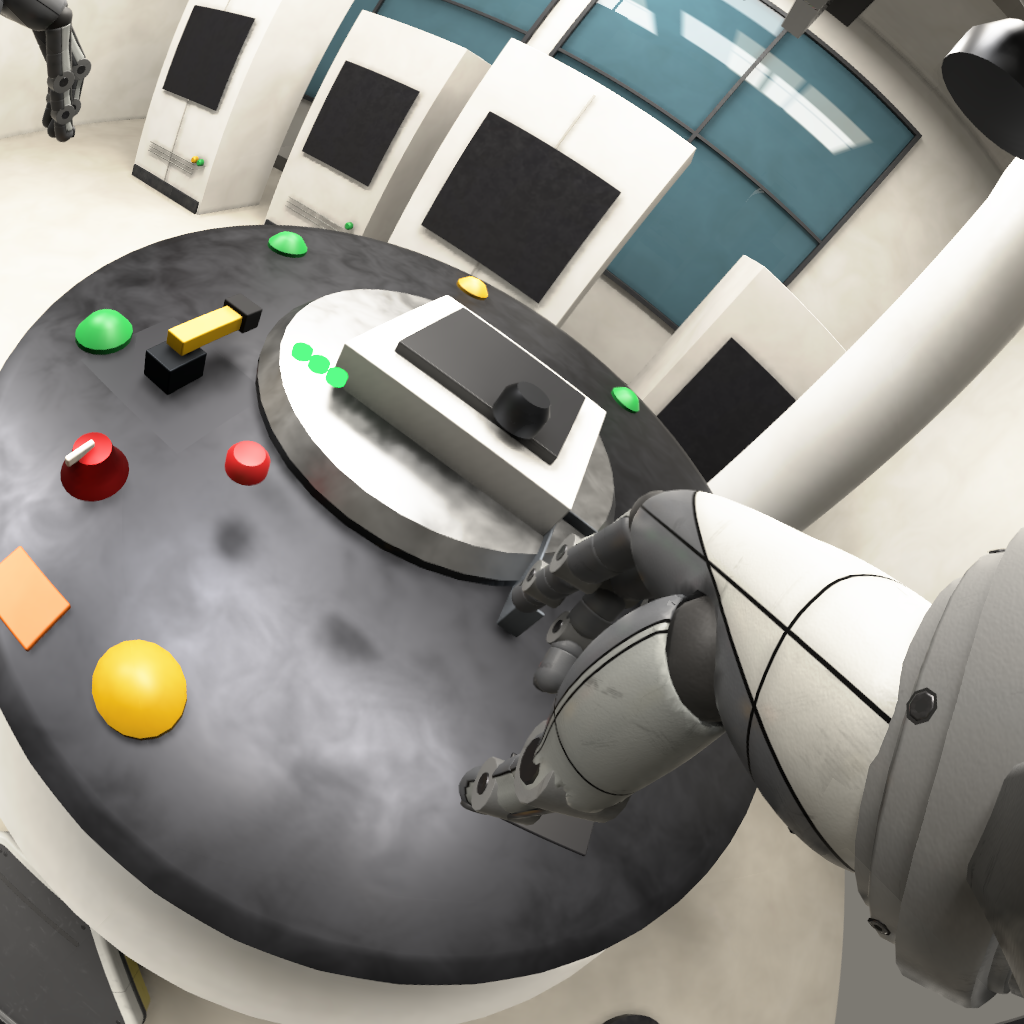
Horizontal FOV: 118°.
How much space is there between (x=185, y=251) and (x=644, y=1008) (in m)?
2.133

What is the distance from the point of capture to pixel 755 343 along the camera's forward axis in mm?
1600

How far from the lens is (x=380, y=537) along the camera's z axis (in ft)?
1.433

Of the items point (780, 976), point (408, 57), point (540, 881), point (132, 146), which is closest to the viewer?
point (540, 881)

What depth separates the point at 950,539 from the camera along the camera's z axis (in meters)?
1.690

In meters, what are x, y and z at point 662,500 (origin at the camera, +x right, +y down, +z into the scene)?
(0.038, -0.003, 0.123)

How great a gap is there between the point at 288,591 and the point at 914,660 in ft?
1.305

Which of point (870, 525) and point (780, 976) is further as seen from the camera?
point (870, 525)

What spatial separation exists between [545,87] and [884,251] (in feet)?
8.155

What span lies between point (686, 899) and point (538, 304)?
2.358 m

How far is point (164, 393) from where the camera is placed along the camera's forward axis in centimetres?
40.0

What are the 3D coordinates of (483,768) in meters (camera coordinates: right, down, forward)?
(-0.009, 0.080, 0.141)

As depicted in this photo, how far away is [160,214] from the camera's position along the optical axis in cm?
198.3

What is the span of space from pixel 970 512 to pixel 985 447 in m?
0.408

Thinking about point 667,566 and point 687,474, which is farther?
point 687,474

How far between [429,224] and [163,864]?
2.191 m

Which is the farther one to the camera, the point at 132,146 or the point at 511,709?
the point at 132,146

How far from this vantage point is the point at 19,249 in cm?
126.9

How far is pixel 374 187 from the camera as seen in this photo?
213.3 centimetres

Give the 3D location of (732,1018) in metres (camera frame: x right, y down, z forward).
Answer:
(0.793, 1.821, 0.980)

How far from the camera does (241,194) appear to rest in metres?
2.367

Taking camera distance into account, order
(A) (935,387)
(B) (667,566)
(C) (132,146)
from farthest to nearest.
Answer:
(C) (132,146) → (A) (935,387) → (B) (667,566)

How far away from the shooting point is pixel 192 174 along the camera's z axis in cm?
201.4
